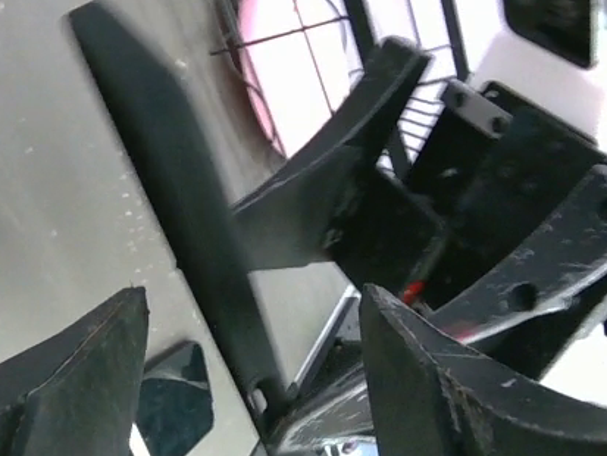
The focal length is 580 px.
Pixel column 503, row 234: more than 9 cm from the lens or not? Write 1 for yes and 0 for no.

1

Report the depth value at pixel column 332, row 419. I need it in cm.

17 cm

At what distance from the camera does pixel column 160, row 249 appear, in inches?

16 in

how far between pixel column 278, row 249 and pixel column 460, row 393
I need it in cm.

16 cm

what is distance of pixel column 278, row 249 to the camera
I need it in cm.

24 cm

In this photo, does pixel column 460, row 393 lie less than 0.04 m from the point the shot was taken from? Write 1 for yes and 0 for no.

0

